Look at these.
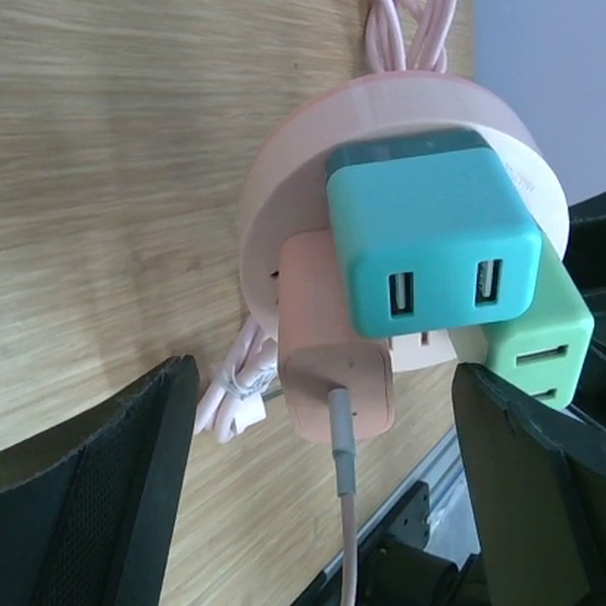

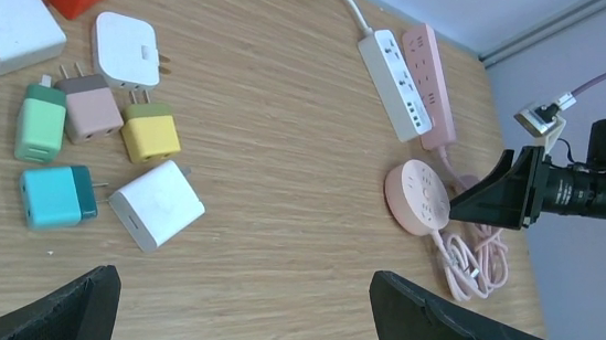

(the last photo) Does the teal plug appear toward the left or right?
left
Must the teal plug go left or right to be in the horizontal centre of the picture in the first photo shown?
left
